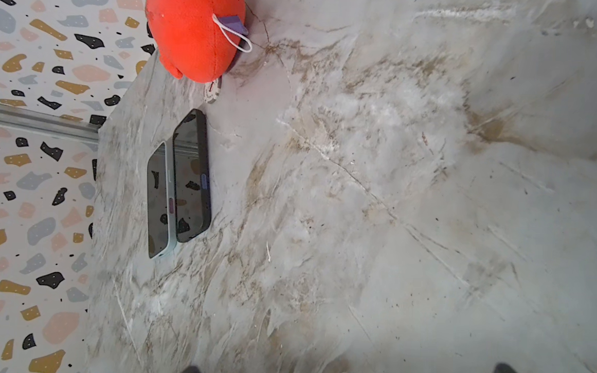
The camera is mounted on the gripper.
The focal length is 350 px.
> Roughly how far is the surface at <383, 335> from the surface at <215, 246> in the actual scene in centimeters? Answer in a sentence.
Measured in 3D, the distance from the surface at <383, 335> to the surface at <215, 246> is 23.5 centimetres.
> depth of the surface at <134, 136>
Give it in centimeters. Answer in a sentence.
Relative to the camera, the surface at <134, 136> sits at a depth of 68.0 centimetres.
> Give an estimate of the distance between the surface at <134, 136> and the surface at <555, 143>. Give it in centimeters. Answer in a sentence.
Between the surface at <134, 136> and the surface at <555, 143>, the distance is 67.4 centimetres.
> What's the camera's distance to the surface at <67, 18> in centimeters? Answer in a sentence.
Measured from the camera, the surface at <67, 18> is 63.6 centimetres away.
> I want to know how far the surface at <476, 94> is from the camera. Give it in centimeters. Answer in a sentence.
The surface at <476, 94> sits 19.0 centimetres from the camera.
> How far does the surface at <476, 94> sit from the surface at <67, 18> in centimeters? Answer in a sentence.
As the crow flies, the surface at <67, 18> to the surface at <476, 94> is 68.9 centimetres.
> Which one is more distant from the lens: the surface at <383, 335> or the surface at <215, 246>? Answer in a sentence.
Ranking the surface at <383, 335> and the surface at <215, 246> by depth, the farther comes out as the surface at <215, 246>.
